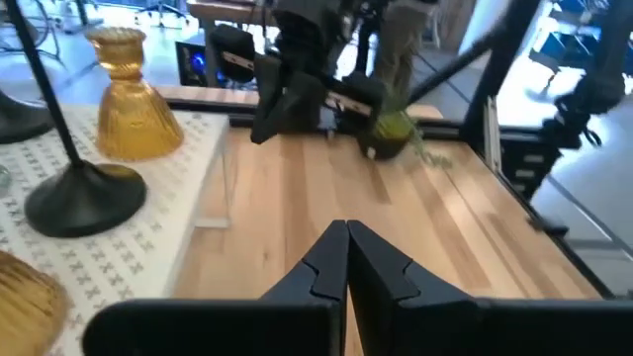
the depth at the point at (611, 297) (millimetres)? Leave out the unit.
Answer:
409
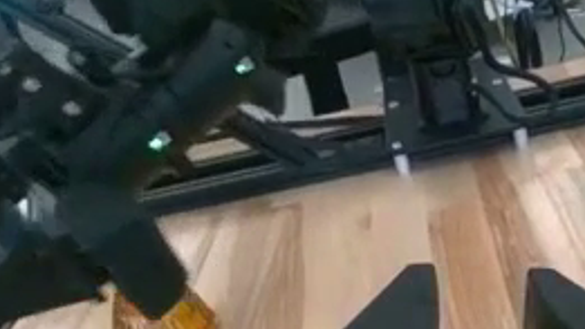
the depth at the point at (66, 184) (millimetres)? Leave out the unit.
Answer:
336
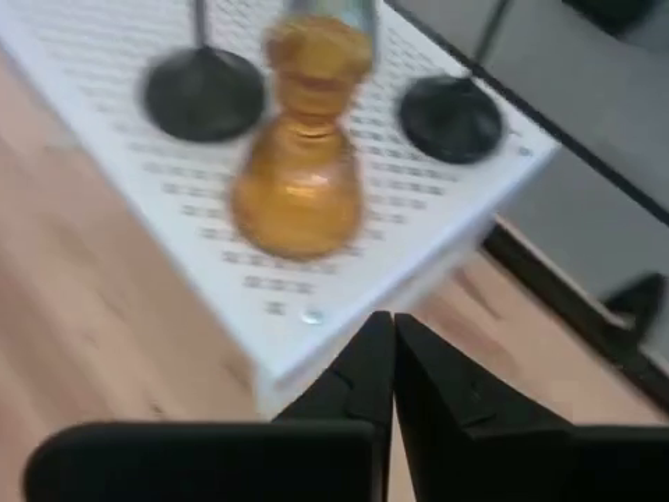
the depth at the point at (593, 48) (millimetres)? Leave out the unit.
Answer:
2001
